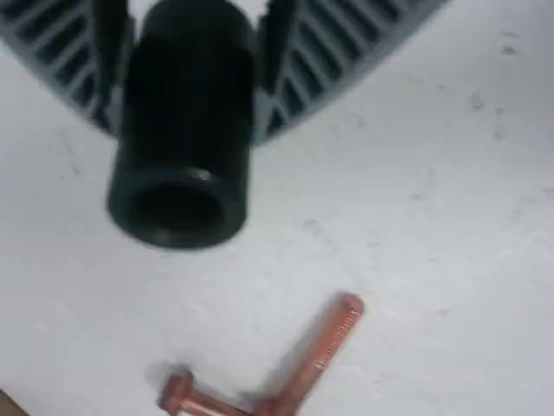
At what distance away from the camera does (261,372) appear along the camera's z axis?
0.22m

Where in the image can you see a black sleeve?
[183, 130]
